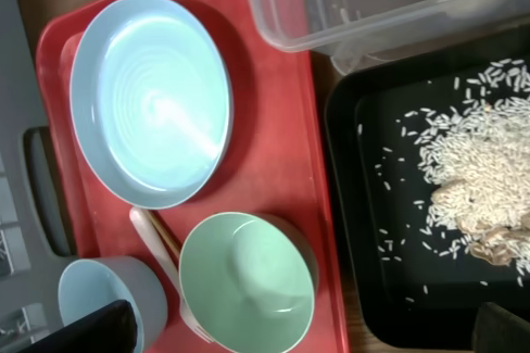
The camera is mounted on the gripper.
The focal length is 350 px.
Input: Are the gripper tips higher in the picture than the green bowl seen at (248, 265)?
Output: No.
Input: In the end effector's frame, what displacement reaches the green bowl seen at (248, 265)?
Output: Left 5.2 cm, down 12.4 cm, forward 18.9 cm.
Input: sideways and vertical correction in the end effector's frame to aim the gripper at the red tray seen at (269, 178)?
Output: Left 3.0 cm, down 4.5 cm.
